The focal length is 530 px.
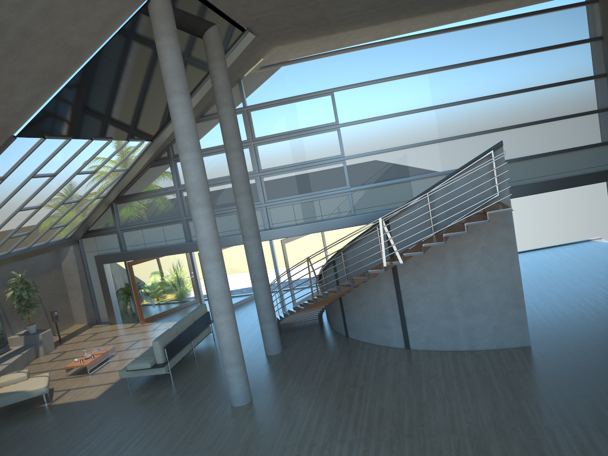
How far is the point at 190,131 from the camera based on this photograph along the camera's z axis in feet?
28.0

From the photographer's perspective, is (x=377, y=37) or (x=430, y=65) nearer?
(x=430, y=65)

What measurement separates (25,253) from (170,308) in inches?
181

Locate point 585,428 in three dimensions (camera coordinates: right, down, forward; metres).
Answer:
(3.48, 2.49, 6.53)

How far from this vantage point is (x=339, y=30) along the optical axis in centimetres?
1367

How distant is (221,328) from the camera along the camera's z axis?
8.89 metres

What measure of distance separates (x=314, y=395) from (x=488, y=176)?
15.7 feet

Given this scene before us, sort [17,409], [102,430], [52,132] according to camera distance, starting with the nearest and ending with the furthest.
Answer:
[102,430], [52,132], [17,409]

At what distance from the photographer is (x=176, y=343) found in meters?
11.2

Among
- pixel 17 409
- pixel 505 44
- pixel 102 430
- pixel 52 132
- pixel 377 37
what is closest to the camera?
pixel 102 430

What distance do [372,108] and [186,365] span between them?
26.6 ft

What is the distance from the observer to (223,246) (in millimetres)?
15159

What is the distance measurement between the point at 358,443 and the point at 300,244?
8.50 metres

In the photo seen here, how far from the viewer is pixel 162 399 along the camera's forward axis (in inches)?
392

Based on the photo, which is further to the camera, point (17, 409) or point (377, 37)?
point (377, 37)

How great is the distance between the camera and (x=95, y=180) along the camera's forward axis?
13.6 m

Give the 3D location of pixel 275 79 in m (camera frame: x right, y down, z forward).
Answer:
(-0.79, -4.07, 14.46)

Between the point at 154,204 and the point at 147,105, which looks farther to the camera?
the point at 154,204

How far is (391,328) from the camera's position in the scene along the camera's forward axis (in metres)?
10.4

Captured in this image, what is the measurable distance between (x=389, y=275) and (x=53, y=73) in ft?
22.2

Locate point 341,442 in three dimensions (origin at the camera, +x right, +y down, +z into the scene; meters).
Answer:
(0.51, 2.96, 7.28)

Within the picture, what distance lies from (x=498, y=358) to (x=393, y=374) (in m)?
1.80

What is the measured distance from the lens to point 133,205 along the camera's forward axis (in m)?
16.2
